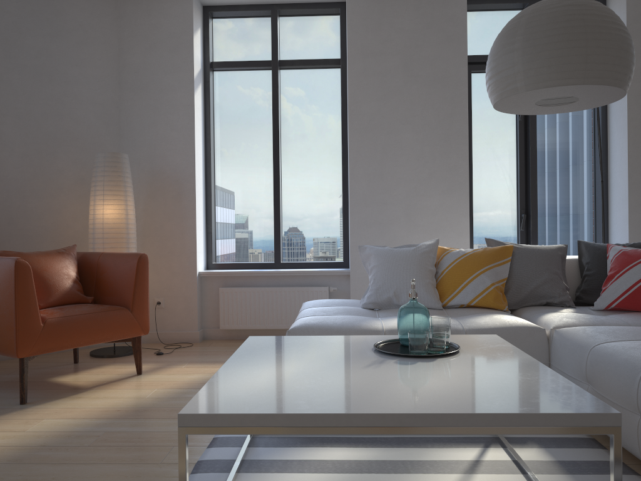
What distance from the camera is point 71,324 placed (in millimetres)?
3194

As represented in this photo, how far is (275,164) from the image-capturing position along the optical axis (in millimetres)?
5030

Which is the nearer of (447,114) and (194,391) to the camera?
(194,391)

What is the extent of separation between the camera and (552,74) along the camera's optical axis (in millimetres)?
2179

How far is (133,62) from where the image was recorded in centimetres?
473

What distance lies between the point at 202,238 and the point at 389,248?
198 cm

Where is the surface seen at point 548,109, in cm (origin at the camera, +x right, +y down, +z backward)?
(106, -61, -258)

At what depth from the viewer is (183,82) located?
471cm

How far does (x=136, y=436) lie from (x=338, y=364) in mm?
1163

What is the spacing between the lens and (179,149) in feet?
15.5

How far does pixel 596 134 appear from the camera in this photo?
16.5 ft

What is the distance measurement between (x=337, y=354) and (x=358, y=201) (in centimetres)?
273

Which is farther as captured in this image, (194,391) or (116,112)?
(116,112)

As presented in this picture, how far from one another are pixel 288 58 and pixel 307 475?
403 centimetres

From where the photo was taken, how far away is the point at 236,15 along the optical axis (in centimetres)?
514

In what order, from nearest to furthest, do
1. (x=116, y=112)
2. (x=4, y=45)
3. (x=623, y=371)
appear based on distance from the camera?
(x=623, y=371) → (x=4, y=45) → (x=116, y=112)

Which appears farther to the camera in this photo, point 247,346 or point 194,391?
point 194,391

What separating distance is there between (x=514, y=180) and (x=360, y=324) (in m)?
2.85

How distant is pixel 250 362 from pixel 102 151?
3.32m

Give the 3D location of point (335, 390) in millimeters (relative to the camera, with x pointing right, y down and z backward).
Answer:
(44, 427, -1580)

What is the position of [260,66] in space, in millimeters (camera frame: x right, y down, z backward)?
(-554, -1592, -5087)

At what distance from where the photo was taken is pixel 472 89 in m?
5.08

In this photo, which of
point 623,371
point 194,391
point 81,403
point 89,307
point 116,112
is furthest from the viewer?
point 116,112
